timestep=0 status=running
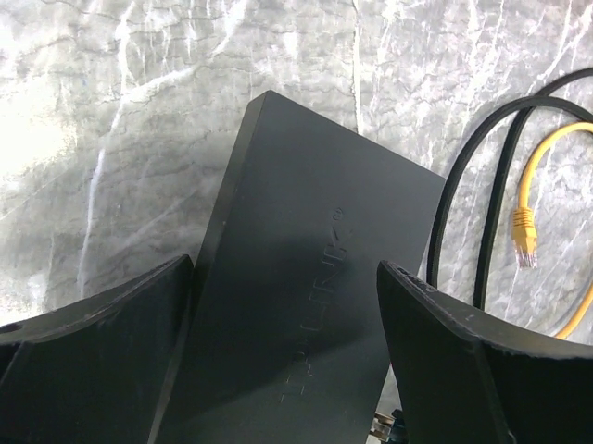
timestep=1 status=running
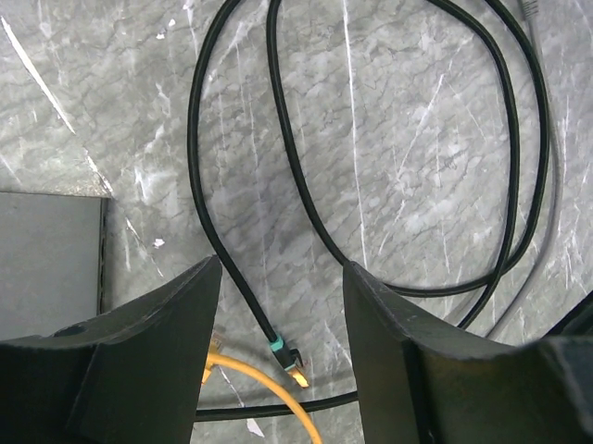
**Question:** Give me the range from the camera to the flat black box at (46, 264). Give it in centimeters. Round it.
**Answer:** 18

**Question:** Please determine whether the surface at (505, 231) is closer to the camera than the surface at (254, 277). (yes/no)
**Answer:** No

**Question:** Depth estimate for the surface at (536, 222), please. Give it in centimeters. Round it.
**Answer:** 33

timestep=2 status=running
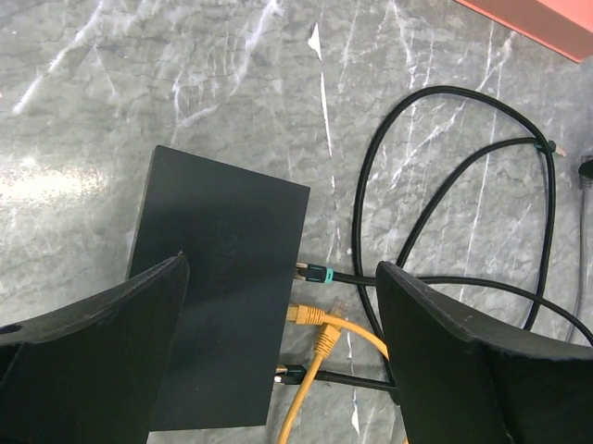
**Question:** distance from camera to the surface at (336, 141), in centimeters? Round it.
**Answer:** 28

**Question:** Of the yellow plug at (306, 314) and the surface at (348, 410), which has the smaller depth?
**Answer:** yellow plug at (306, 314)

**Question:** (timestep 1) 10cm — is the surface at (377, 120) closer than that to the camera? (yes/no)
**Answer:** No

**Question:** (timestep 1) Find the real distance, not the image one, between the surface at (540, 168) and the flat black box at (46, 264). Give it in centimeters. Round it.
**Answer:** 38

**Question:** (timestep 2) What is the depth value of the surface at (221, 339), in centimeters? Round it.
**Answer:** 22

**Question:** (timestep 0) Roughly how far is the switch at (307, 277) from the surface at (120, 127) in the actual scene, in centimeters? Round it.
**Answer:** 9

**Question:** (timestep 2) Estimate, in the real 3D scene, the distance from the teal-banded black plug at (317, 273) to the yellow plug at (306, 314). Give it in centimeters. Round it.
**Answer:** 3

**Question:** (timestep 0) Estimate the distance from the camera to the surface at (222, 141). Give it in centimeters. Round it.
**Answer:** 15

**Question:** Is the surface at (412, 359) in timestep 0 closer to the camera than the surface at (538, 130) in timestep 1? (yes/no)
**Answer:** Yes

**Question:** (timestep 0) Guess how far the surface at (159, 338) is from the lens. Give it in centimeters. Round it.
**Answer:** 12

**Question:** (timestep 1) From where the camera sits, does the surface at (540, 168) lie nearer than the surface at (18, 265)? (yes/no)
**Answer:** No

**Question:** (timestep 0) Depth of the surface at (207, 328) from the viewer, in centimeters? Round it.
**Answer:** 13

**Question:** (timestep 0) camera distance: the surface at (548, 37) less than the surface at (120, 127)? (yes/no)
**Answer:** No

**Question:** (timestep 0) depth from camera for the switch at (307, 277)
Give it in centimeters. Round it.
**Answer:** 15

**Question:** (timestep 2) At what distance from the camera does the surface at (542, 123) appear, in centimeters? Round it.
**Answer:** 40

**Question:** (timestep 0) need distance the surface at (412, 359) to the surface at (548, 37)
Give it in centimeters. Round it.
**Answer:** 28

